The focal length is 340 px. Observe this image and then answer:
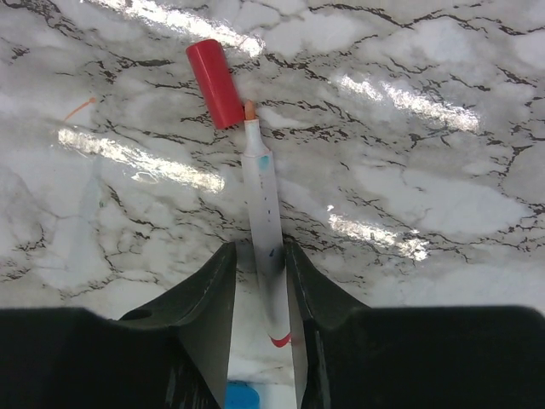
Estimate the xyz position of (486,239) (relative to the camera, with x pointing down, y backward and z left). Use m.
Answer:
(0.015, -0.147, -0.094)

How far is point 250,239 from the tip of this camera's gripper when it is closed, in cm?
0.7

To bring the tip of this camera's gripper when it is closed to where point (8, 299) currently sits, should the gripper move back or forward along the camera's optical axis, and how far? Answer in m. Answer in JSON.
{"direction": "forward", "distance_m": 0.019}

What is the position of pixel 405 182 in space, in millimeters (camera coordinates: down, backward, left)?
(-10, -139, -55)

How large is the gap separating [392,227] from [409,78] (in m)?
0.061

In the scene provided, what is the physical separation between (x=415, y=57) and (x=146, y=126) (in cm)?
10.7

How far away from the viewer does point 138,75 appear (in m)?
0.128

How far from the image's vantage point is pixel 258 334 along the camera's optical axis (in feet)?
0.556

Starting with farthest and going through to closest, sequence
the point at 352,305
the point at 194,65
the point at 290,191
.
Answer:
the point at 290,191
the point at 194,65
the point at 352,305

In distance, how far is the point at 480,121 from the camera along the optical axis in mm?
129

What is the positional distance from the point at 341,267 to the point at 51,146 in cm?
13.6

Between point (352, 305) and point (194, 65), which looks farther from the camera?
point (194, 65)

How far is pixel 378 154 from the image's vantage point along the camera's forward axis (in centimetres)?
13.5

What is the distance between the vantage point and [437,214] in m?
0.143

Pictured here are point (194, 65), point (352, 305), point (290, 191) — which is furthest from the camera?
point (290, 191)

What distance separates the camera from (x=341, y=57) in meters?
0.123

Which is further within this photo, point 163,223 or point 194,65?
point 163,223

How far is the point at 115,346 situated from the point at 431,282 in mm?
147

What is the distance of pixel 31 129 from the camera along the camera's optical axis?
137 mm

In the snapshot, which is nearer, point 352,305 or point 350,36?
point 352,305

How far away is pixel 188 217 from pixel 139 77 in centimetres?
6.0

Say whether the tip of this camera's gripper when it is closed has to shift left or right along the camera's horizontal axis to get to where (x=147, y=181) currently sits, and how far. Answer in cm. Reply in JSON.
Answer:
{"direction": "left", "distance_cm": 4.8}

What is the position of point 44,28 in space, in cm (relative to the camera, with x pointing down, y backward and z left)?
(-6.6, -12.3, 8.6)

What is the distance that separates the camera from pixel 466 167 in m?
0.136

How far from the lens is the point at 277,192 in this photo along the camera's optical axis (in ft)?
0.468

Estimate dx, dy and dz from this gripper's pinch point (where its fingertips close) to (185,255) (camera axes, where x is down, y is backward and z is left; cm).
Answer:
(0.3, -0.6, 3.5)

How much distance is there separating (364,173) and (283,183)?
0.034m
